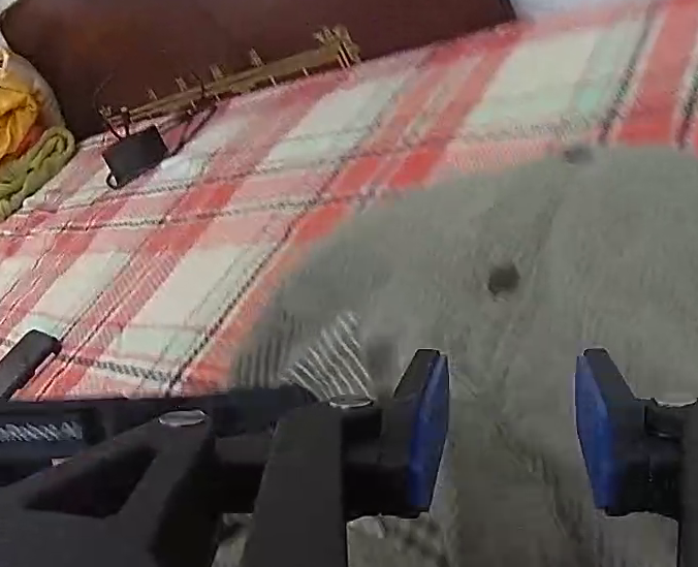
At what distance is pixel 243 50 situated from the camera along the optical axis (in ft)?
2.705

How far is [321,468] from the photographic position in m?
0.086

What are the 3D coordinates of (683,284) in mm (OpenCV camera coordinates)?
(98, 2, 215)

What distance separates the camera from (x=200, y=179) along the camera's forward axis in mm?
697

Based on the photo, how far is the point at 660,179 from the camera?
9.77 inches

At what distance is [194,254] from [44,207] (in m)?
0.474

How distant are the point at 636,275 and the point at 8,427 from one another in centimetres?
20.0

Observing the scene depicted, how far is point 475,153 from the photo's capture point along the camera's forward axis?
0.464 meters

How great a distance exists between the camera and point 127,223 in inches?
28.18

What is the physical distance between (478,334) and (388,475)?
16.5 centimetres

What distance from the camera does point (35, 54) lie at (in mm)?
1102

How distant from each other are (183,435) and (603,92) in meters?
0.403

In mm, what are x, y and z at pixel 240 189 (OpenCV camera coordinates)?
(-89, -74, 624)

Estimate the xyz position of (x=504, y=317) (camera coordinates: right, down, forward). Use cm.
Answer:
(5.0, 1.1, 25.1)

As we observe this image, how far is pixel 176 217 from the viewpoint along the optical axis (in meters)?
0.658

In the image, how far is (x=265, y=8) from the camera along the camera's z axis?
76.4 cm

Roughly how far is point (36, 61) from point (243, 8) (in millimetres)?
505
